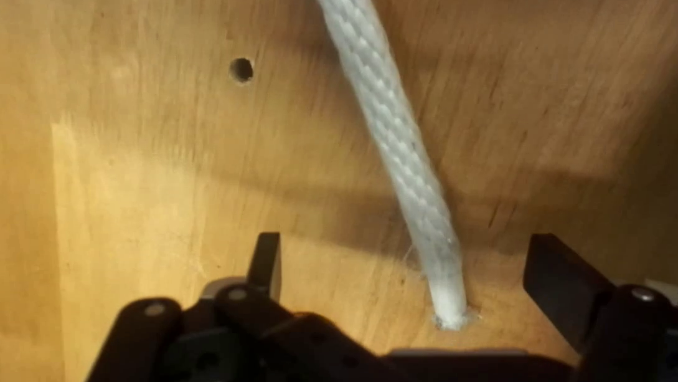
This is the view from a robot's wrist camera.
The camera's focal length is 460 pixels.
### The point at x=353, y=232 and the point at x=210, y=309: which one is nearer to the camera?
The point at x=210, y=309.

### Order the point at x=147, y=266 and the point at x=516, y=149 by distance to the camera: which is closest?
The point at x=516, y=149.

### Identify whichever of the point at x=174, y=233 and the point at x=182, y=86 lies farther from the camera.
The point at x=174, y=233.

### Estimate how far the point at x=147, y=266 lies from the point at x=174, y=233 in the physical scene. (in millimeters)
27 mm.

### What distance separates the point at x=182, y=86 from the point at x=210, y=309? (in millimeters)
104 mm.

### If I'm looking through this camera, how far away is the point at x=327, y=276? (in millimeters)
205 mm.

### Distance from the point at x=516, y=149 to the point at x=353, y=232? (in millimeters)
71 mm.

